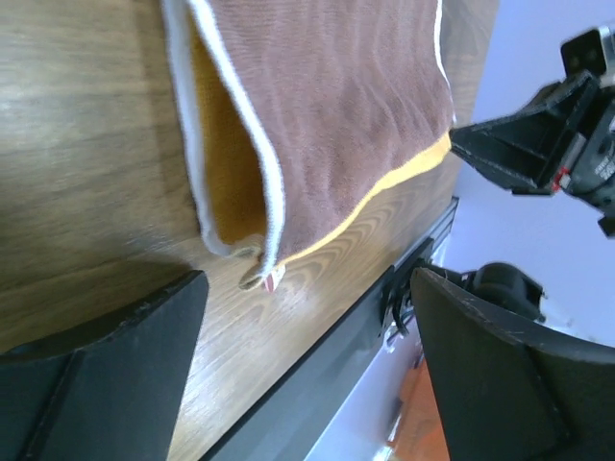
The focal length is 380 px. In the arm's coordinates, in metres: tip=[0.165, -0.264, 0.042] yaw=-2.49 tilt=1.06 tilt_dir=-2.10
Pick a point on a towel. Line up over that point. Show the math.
Towel: at (314, 105)
Spot straight below the gripper: (253, 252)
Gap right in the picture ≈ 0.052 m
Gap up in the picture ≈ 0.051 m
Picture right, in the arm's axes = (cos(yaw), sin(yaw)) = (cos(-2.49), sin(-2.49)) = (-0.795, -0.606)
Picture up, in the arm's axes = (-sin(yaw), cos(yaw)) = (0.606, -0.795)
Move = gap right * picture right + gap up * picture up = 0.052 * (-0.795, -0.606) + 0.051 * (0.606, -0.795) = (-0.010, -0.072) m
Goal = tip + move = (0.165, -0.264) + (-0.010, -0.072) = (0.155, -0.336) m
Distance to move = sqrt((-0.010)^2 + (-0.072)^2) = 0.073 m
Lined up to begin with (within 0.02 m)? 0.073 >= 0.02, so no
